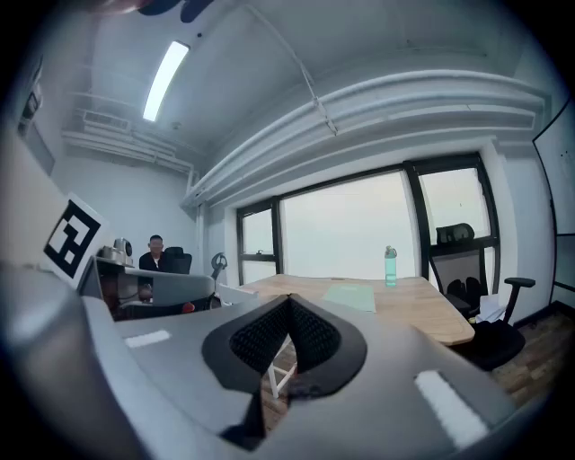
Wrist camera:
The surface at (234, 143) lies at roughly seven feet from the camera.
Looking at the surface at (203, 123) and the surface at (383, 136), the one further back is the surface at (203, 123).
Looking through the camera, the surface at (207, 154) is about eight feet away.
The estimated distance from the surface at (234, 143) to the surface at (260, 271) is seven feet.
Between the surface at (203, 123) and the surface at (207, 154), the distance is three feet.
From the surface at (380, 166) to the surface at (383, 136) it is one foot.
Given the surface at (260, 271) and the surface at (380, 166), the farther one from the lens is the surface at (260, 271).
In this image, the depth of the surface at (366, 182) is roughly four feet.
